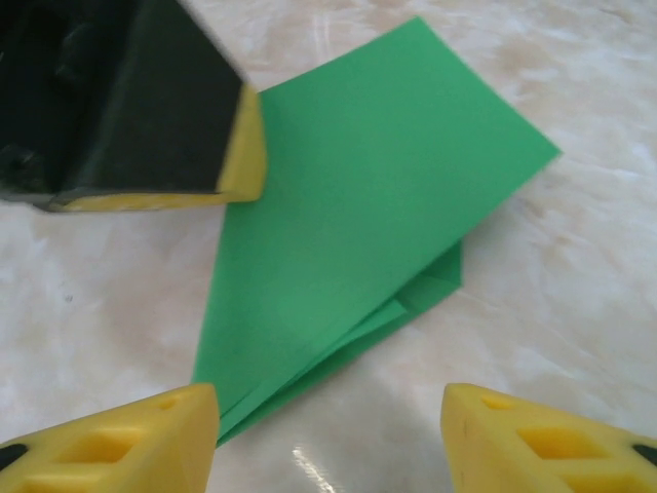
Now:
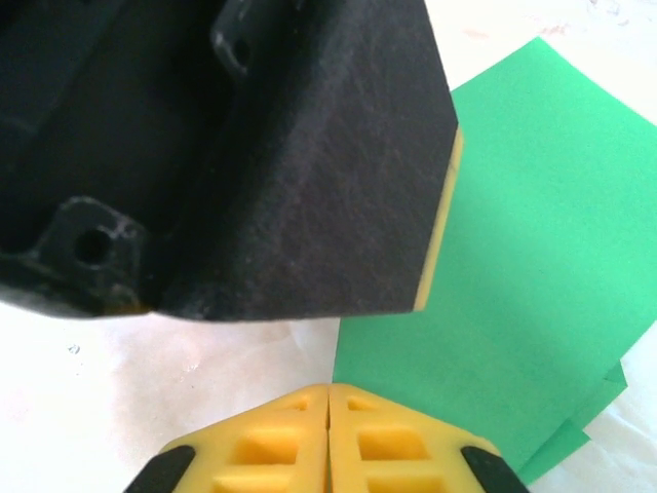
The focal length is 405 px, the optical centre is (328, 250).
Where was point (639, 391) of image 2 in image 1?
[480, 270]
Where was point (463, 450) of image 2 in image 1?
on the gripper
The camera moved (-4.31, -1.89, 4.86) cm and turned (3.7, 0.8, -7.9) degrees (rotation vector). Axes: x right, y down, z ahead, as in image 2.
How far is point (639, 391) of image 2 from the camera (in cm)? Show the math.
Match in image 1: (480, 270)
Lens distortion: small
Without the rotation = (480, 270) rotated by (-3.7, -0.8, 7.9) degrees = (469, 316)
Disparity in x = 469 − 639 = -170 px
Pixels from centre = 469 − 328 = 141 px
Depth = (focal length × move right − pixels from centre × move ahead) / disparity = (405 × (-4.31) − 141 × 4.86) / (-170) = (-1745.55 − 685.26) / (-170) = -2430.81 / (-170) = 14.3 cm
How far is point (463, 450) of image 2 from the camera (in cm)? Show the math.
Match in image 1: it moves with the camera, so can't triangulate
Depth ≈ 6.2 cm
